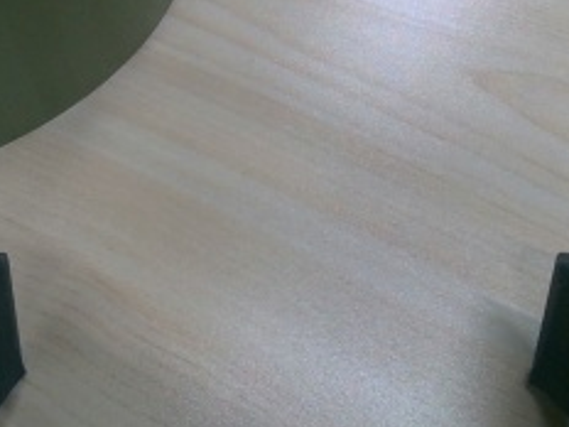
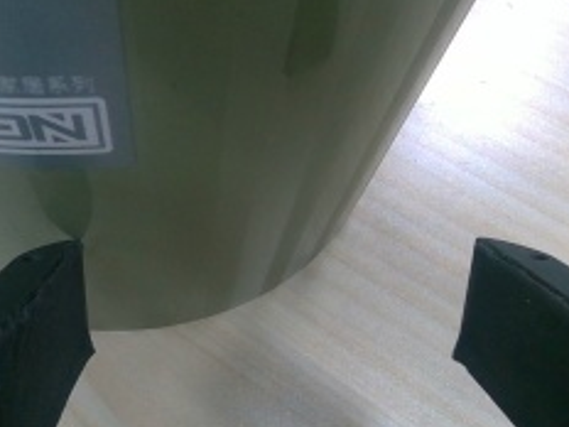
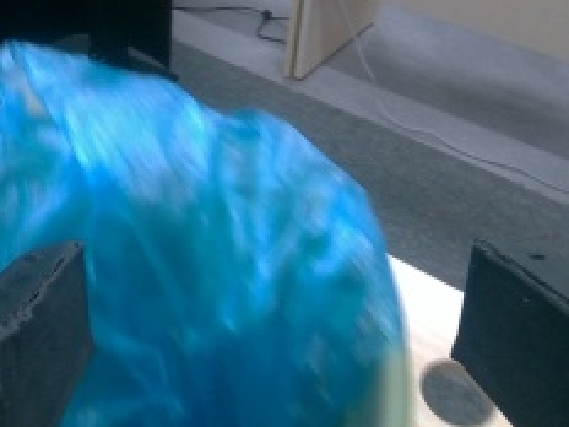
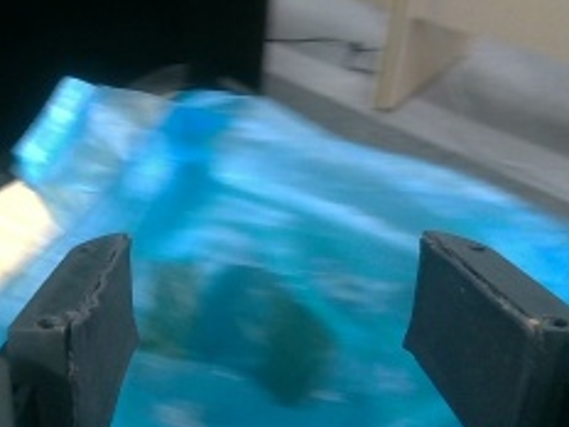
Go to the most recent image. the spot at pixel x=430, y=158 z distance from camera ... 166.8 centimetres
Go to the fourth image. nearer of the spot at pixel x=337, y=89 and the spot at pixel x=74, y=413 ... the spot at pixel x=74, y=413
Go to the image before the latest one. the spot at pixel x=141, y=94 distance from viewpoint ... 17.6 centimetres
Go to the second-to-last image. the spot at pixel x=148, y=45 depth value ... 160.2 centimetres
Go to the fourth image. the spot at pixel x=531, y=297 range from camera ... 8.0 centimetres
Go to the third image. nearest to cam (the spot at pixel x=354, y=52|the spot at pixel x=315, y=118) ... the spot at pixel x=315, y=118
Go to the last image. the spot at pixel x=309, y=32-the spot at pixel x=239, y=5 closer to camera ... the spot at pixel x=239, y=5
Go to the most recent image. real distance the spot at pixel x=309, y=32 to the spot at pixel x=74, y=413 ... 226.6 centimetres
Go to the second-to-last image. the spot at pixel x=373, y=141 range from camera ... 162.8 centimetres
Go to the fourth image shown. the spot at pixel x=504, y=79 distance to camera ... 201.3 centimetres
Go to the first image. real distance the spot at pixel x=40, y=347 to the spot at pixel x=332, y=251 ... 6.1 centimetres
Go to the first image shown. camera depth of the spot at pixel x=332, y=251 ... 11.3 centimetres
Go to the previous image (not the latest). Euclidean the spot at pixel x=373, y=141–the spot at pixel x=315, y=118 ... 19.2 centimetres
